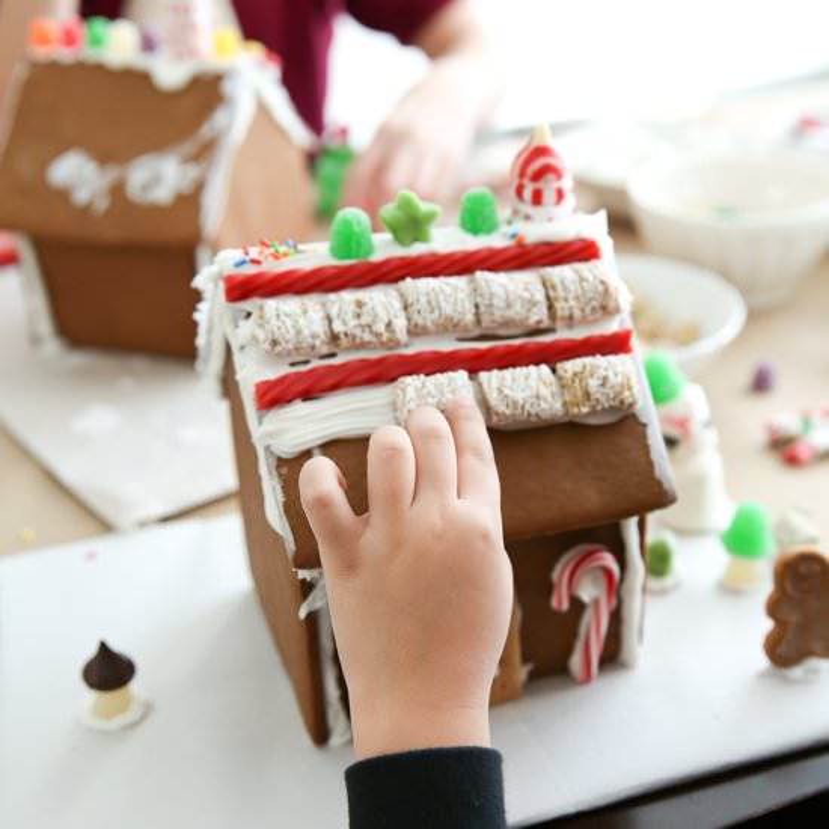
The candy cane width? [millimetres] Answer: Around 21 millimetres.
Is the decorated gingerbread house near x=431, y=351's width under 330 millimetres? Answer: Yes.
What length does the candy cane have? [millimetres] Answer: Around 45 millimetres.
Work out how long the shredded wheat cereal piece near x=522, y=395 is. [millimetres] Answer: Around 25 millimetres.
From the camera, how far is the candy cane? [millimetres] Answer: Around 522 millimetres.
